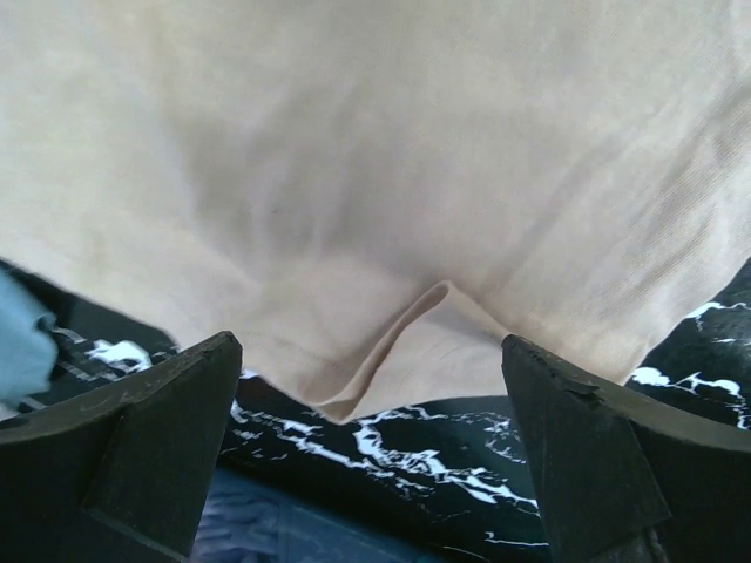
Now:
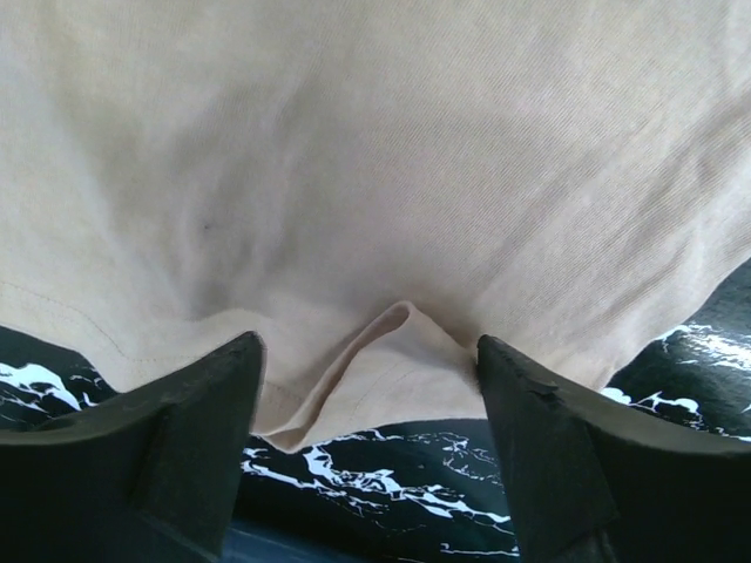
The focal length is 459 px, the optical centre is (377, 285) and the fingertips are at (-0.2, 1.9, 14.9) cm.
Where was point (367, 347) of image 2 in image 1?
[412, 323]
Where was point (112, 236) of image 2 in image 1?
[196, 222]
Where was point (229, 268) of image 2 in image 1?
[293, 248]
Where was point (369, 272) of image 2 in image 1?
[413, 253]
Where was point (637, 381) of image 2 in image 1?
[674, 361]
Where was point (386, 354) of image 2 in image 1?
[430, 331]
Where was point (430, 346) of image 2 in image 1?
[470, 322]
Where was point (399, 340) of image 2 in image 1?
[441, 317]
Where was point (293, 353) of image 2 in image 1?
[346, 330]
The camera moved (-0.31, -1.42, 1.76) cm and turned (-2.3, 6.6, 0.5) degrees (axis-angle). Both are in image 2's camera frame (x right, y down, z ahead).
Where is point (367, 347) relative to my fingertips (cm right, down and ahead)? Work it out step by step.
Match in image 1: (412, 323)
Lens distortion: small
Corrected for the turn = (412, 323) rotated by (2.3, -6.6, -0.5) degrees = (359, 304)
Disparity in y = 304 - 347 = -43 px
Pixels from centre = 304 - 285 = 19 px
Depth = (focal length * move down - pixels from centre * move ahead) / disparity = (459 * (-1.42) - 19 * 1.76) / (-43) = (-651.78 - 33.44) / (-43) = -685.22 / (-43) = 15.9 cm
Right of the camera = (x - centre x) * depth / focal length = (367 - 377) * 15.9 / 459 = -0.3 cm
Down from the camera = (y - centre y) * depth / focal length = (347 - 285) * 15.9 / 459 = 2.1 cm
Offset = (right, down, depth) - fingertips = (-0.3, 2.1, 15.9) - (-0.2, 1.9, 14.9) = (-0.1, 0.2, 1.0) cm
Between the fingers? yes
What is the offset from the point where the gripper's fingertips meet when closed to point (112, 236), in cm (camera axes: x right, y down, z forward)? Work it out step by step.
Match in image 1: (196, 222)
Lens distortion: small
Corrected for the turn = (196, 222) rotated by (2.3, -6.6, -0.5) degrees = (130, 201)
Disparity in y = 201 - 236 = -35 px
Pixels from centre = 201 - 285 = -84 px
Depth = (focal length * move down - pixels from centre * move ahead) / disparity = (459 * (-1.42) - (-84) * 1.76) / (-35) = (-651.78 - (-147.84)) / (-35) = -503.94 / (-35) = 14.4 cm
Right of the camera = (x - centre x) * depth / focal length = (112 - 377) * 14.4 / 459 = -8.3 cm
Down from the camera = (y - centre y) * depth / focal length = (236 - 285) * 14.4 / 459 = -1.5 cm
Offset = (right, down, depth) - fingertips = (-8.3, -1.5, 14.4) - (-0.2, 1.9, 14.9) = (-8.1, -3.4, -0.5) cm
Between the fingers? no
